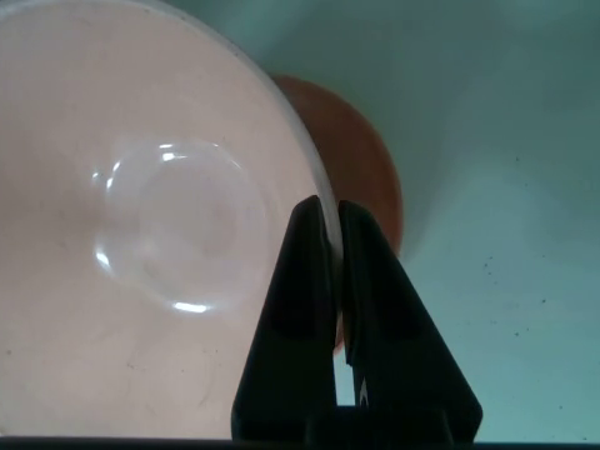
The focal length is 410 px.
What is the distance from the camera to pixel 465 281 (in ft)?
0.60

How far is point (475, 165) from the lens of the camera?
0.20 m

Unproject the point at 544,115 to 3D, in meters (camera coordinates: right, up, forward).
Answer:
(0.123, 0.055, 0.204)

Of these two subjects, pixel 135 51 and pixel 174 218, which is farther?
pixel 174 218

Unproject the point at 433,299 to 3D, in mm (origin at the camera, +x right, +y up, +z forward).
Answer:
(59, -33, 182)

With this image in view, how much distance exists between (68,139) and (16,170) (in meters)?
0.02

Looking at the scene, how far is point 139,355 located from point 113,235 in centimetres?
5.6

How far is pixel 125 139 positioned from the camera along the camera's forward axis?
0.573 feet

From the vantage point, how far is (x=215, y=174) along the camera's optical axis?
0.18 m

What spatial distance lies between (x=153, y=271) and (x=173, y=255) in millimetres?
13

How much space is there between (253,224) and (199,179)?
31mm

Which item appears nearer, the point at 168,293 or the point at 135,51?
the point at 135,51

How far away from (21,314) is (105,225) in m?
0.05

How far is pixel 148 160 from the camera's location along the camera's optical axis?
18.1 cm

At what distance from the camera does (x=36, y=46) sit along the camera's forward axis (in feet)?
0.46

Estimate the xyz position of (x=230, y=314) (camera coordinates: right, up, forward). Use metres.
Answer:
(-0.031, -0.041, 0.186)

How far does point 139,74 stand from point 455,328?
16.3 cm

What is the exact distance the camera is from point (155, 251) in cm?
19.1

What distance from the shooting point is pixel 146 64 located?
145mm

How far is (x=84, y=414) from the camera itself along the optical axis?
0.552 ft
